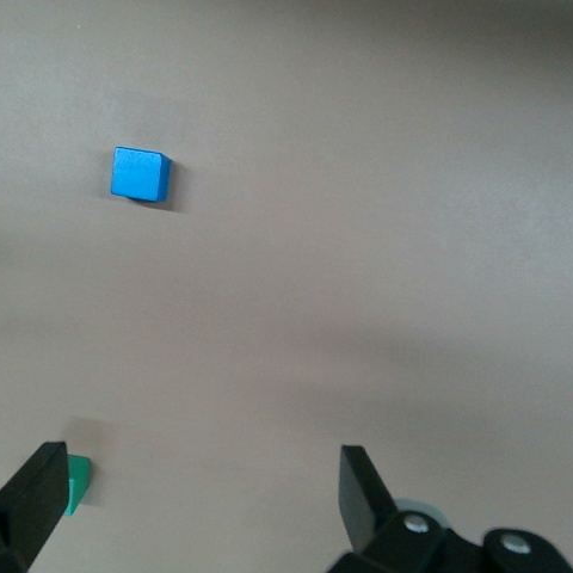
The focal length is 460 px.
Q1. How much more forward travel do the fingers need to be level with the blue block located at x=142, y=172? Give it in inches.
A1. 13.0

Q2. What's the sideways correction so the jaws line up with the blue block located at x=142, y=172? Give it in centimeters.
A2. left by 8.6

